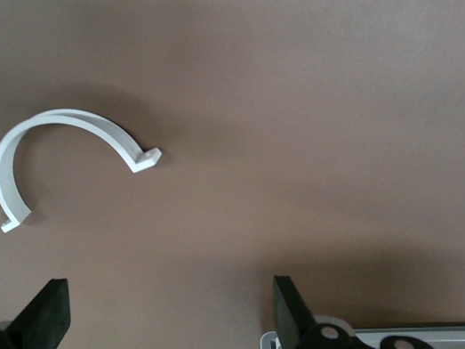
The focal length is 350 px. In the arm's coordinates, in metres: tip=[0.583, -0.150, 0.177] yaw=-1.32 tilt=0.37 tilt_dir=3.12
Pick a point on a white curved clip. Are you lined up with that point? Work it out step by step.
White curved clip: pixel (4, 164)
Spot straight below the gripper: (204, 133)
Offset right in the image ≈ -0.206 m
Offset up in the image ≈ -0.033 m
Image right, in the arm's axes = (cos(yaw), sin(yaw)) = (cos(-1.32), sin(-1.32)) = (0.248, -0.969)
Image up, in the arm's axes = (-sin(yaw), cos(yaw)) = (0.969, 0.248)
Move = offset right · image right + offset up · image up = -0.206 · (0.248, -0.969) + (-0.033) · (0.969, 0.248) = (-0.083, 0.191) m
Goal = tip + move = (0.583, -0.150) + (-0.083, 0.191) = (0.500, 0.041) m
Length of the move = √((-0.083)² + 0.191²) = 0.208 m
Lined up (within 0.02 m)? 0.208 ≥ 0.02, so no
